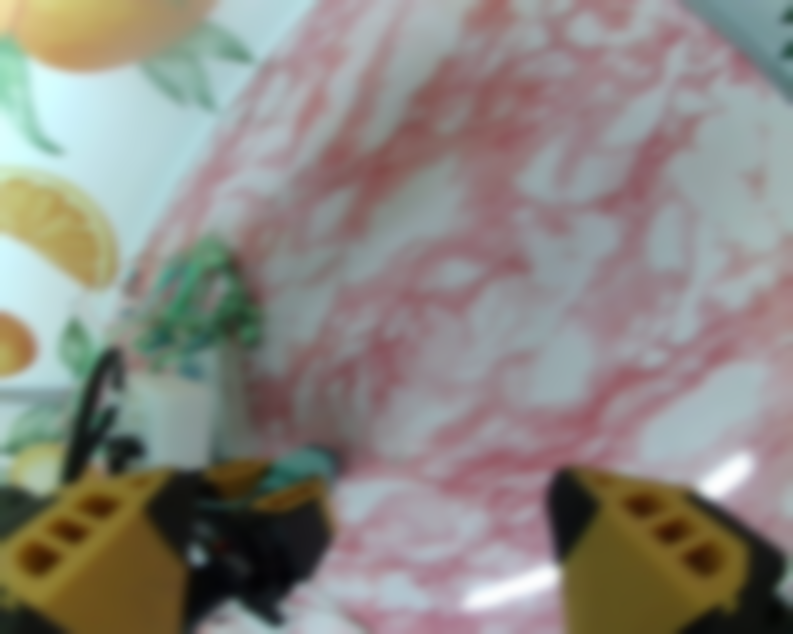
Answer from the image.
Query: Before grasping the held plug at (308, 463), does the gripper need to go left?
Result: yes
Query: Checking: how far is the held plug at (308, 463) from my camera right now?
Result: Its depth is about 25.0 cm.
